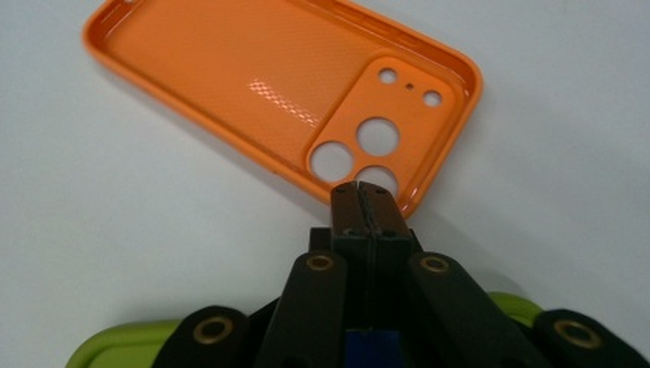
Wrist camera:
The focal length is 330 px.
So how far away from us is the orange phone case near x=282, y=100 in this picture?
0.140 m

Camera-to-surface at x=443, y=209 range?
0.123 m

Depth to the surface at x=463, y=164, please.
0.127 m

Compute the depth of the surface at x=580, y=20 in camera coordinates.
0.142 m

Depth reading at the surface at x=610, y=203?
0.120 m

Let me know the depth of the surface at x=77, y=95.
0.147 m

What's the depth to the surface at x=433, y=169?
0.127 m

